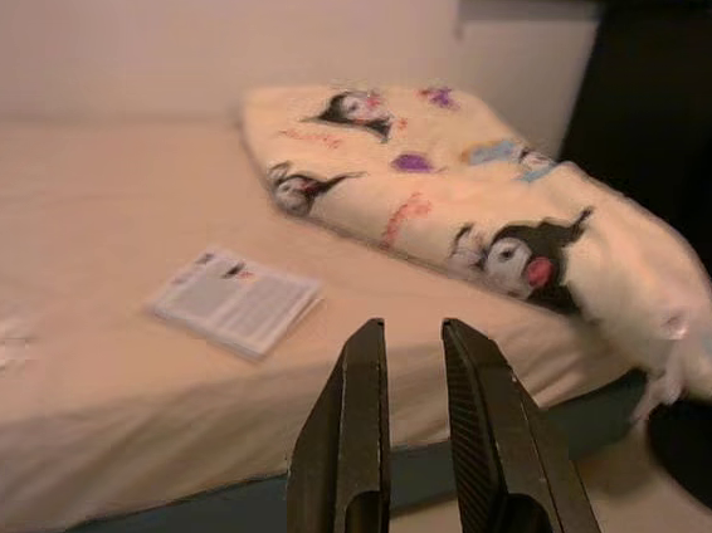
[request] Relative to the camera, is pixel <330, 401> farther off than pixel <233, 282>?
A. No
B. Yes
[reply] A. No
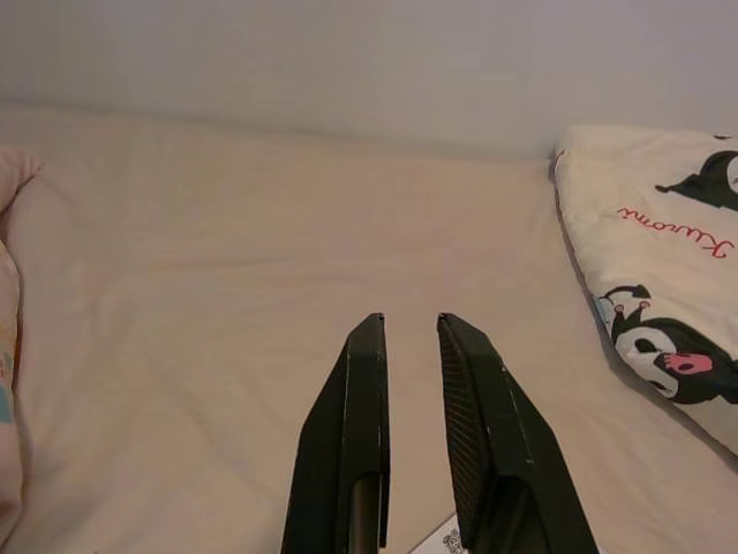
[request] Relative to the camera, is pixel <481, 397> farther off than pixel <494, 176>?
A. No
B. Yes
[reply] A. No
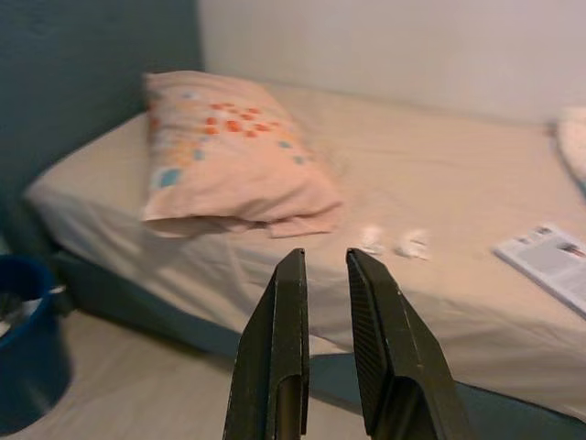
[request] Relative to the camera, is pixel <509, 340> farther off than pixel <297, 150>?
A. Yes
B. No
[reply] B. No
